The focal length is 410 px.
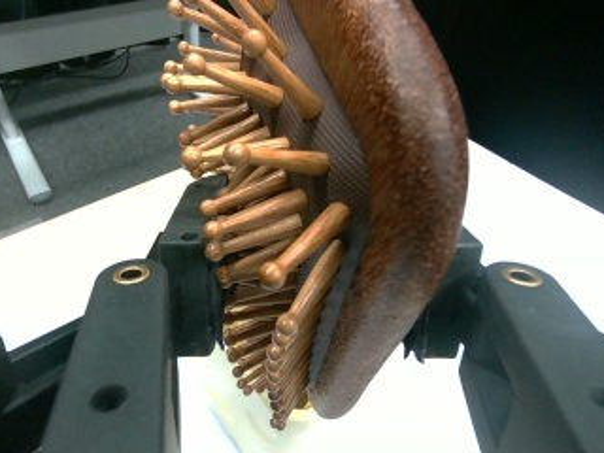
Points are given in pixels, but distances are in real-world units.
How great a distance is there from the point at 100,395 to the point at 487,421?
0.215ft

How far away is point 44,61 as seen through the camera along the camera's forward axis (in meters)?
1.303

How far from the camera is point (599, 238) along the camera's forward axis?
1.406 feet

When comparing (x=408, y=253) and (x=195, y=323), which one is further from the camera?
(x=195, y=323)

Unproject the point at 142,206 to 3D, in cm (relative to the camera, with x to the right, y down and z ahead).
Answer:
(-16.0, -2.0, 40.1)

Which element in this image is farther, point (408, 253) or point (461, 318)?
point (461, 318)

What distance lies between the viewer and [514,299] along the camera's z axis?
0.239 ft

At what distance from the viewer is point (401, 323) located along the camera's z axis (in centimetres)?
7.3

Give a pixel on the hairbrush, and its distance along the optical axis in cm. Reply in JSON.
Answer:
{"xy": [384, 189], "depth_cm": 6.2}

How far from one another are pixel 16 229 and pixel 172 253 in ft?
4.350

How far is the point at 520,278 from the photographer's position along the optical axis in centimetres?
8.0

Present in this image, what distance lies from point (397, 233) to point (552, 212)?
1.513 ft

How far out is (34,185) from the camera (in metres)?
1.209

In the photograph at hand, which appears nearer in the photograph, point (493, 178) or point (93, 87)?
point (493, 178)

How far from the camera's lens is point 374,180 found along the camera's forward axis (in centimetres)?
6.3

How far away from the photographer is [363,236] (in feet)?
0.233

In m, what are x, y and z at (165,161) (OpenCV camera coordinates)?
(-0.485, -0.231, 1.420)

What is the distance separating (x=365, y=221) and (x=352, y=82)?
2.3 centimetres
